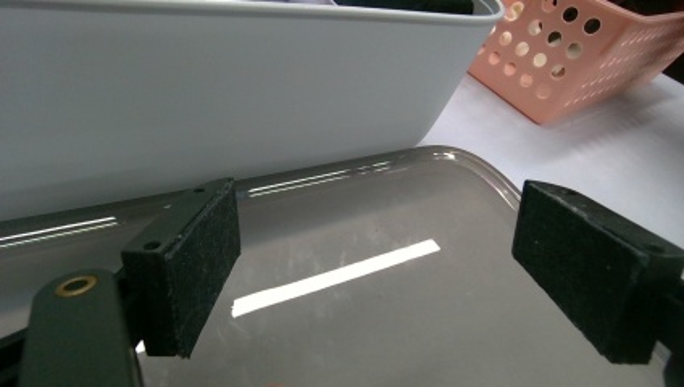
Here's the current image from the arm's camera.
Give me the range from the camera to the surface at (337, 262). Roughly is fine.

137 millimeters

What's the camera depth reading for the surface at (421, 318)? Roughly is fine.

130 millimeters

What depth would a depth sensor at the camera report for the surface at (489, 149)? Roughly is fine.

221 millimeters

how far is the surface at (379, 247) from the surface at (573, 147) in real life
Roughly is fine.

191 millimeters

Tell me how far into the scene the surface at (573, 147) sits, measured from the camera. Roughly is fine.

250 millimeters

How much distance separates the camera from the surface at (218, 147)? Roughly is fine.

124 millimeters

